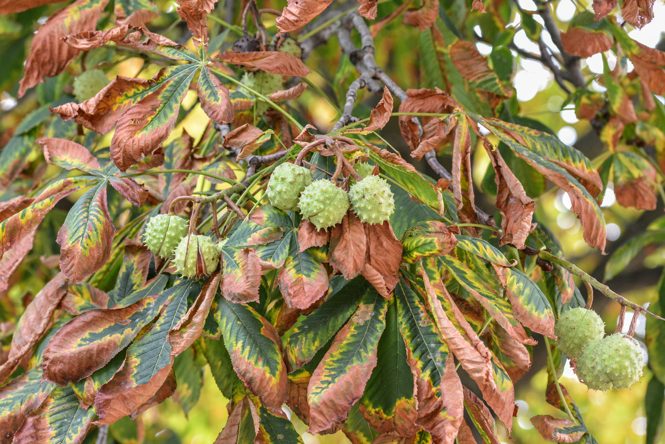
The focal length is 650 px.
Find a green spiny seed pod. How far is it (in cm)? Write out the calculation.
Location: (578, 331)
Edges: (558, 348), (596, 313)
Apparent size = sqrt((596 - 558)^2 + (348 - 313)^2) = 52 px
Physical size ≈ 4.2 cm
Distance = focal length * physical size / apparent size = 650 * 4.2 / 52 = 52.5 cm
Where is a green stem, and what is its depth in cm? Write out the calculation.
Location: (186, 171)
Edges: (122, 176), (237, 180)
Apparent size = sqrt((237 - 122)^2 + (180 - 176)^2) = 115 px
Physical size ≈ 9.9 cm
Distance = focal length * physical size / apparent size = 650 * 9.9 / 115 = 56.0 cm
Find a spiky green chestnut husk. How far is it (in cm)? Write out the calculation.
Location: (613, 362)
Edges: (578, 371), (642, 354)
Apparent size = sqrt((642 - 578)^2 + (371 - 354)^2) = 66 px
Physical size ≈ 5.3 cm
Distance = focal length * physical size / apparent size = 650 * 5.3 / 66 = 52.2 cm
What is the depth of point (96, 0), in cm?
68.0
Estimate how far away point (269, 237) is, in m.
0.475
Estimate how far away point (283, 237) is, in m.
0.483
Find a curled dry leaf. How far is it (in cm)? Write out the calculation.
Location: (267, 61)
Edges: (215, 56), (308, 68)
Apparent size = sqrt((308 - 215)^2 + (68 - 56)^2) = 94 px
Physical size ≈ 8.3 cm
Distance = focal length * physical size / apparent size = 650 * 8.3 / 94 = 57.4 cm
